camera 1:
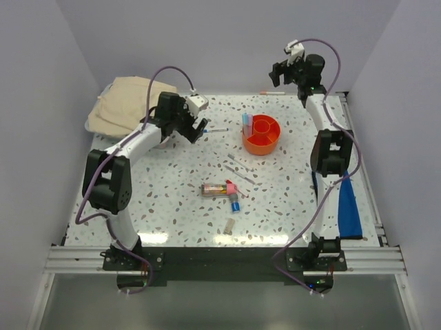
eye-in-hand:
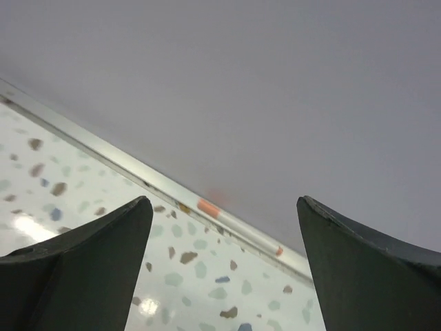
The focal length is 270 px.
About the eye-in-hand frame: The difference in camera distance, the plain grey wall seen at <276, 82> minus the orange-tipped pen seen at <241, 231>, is -149 mm.
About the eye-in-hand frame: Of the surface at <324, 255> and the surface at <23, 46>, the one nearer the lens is the surface at <324, 255>.
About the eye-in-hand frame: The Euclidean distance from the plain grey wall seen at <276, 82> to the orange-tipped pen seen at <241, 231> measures 205 mm.
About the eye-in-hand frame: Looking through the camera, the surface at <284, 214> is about 297 mm away.
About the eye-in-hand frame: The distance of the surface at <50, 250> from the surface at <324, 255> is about 98 mm.
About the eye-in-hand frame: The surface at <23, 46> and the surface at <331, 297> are 399 mm apart.
